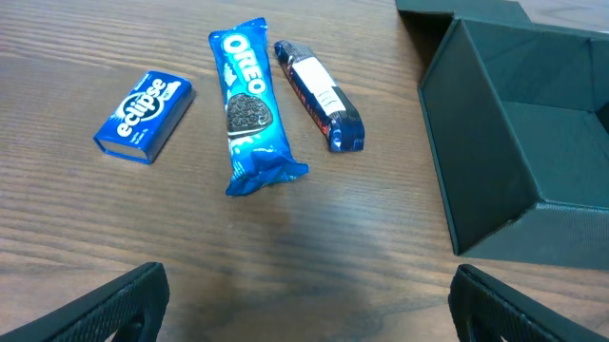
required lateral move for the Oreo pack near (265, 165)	left
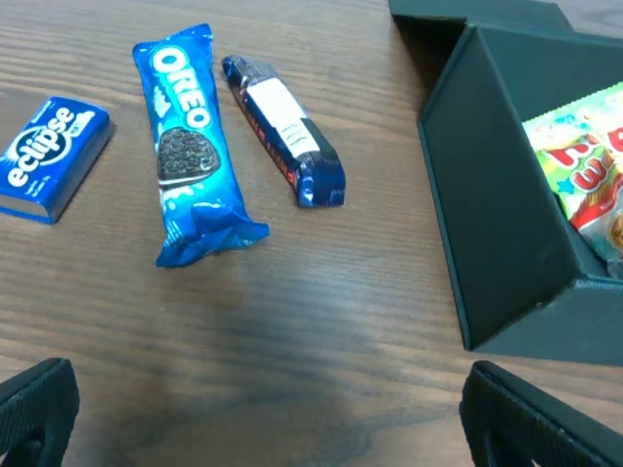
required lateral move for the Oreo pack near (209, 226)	left
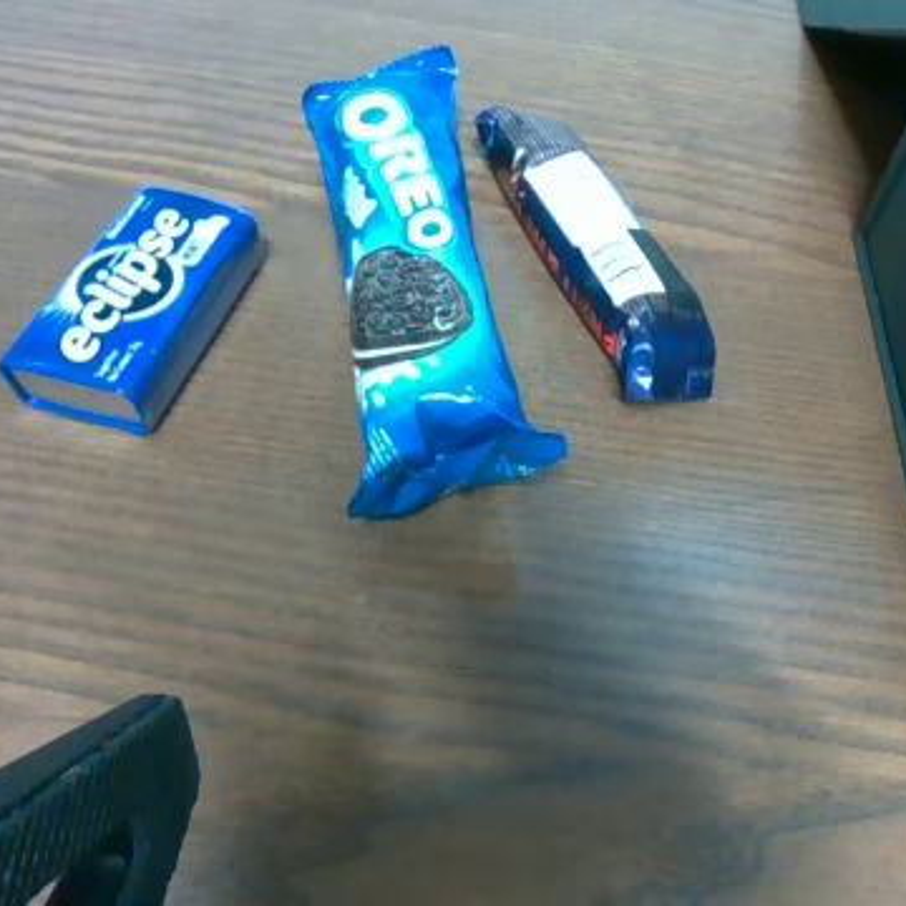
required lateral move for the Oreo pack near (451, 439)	left
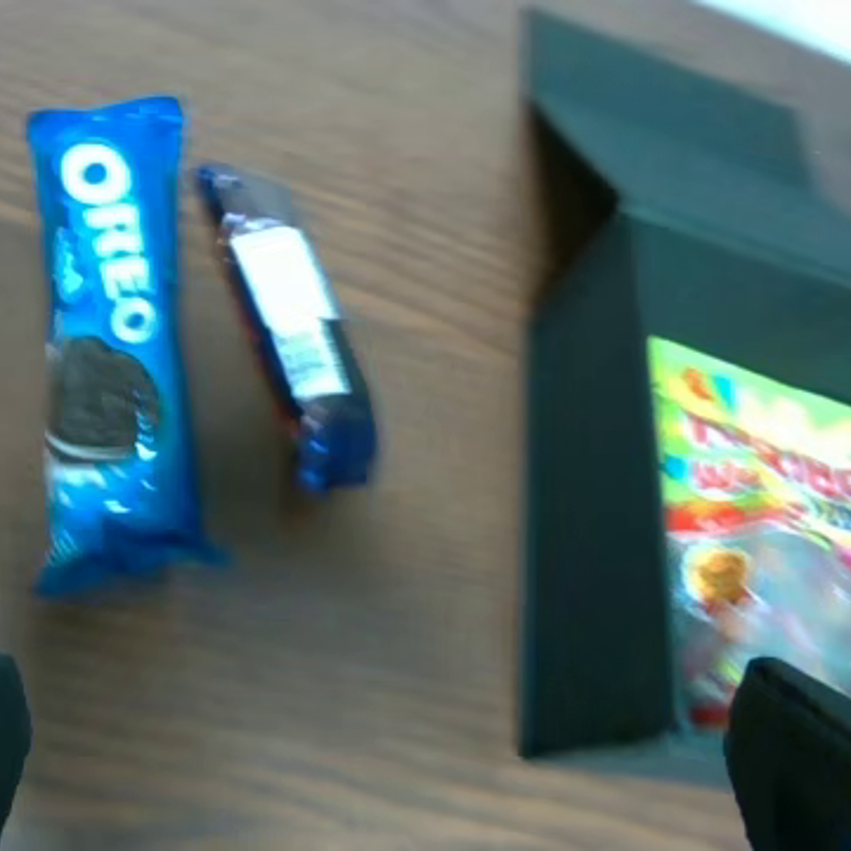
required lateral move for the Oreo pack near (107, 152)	left
